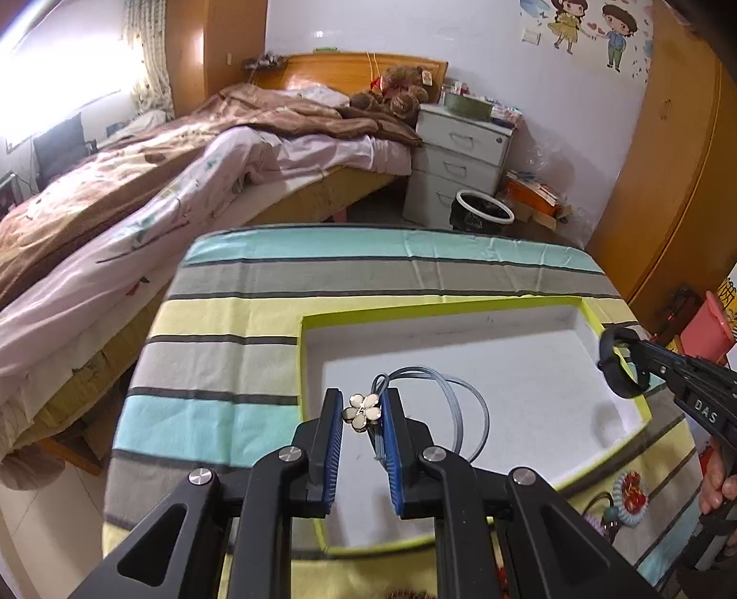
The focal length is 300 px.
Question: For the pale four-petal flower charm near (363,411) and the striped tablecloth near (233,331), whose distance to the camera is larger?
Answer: striped tablecloth

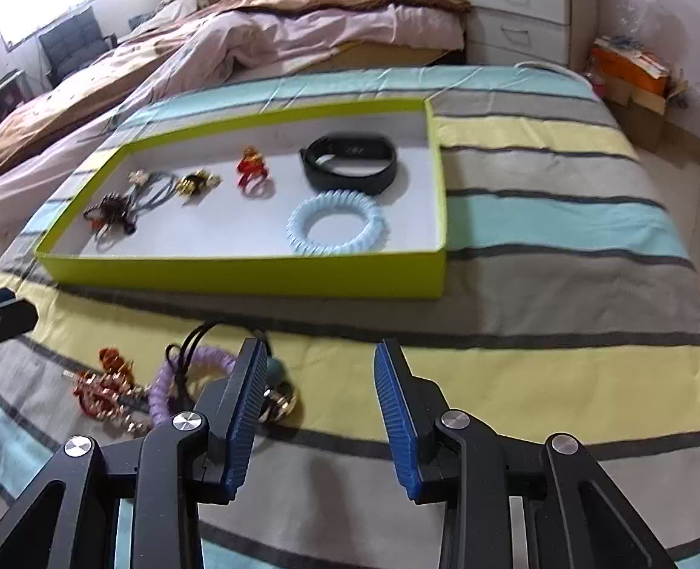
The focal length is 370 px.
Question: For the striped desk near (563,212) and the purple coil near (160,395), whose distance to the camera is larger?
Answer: striped desk

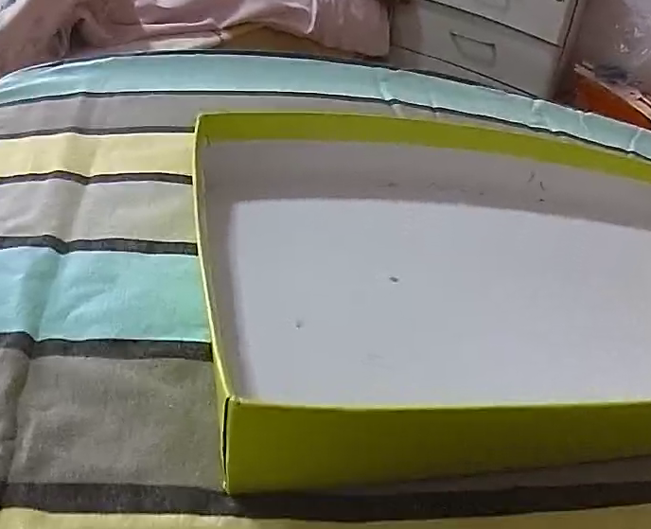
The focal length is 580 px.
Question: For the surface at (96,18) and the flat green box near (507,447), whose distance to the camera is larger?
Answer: surface at (96,18)

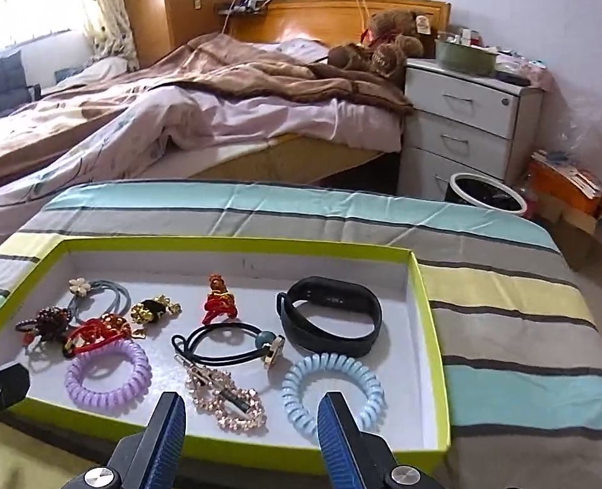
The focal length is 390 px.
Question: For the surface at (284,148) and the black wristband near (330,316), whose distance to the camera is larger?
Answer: surface at (284,148)

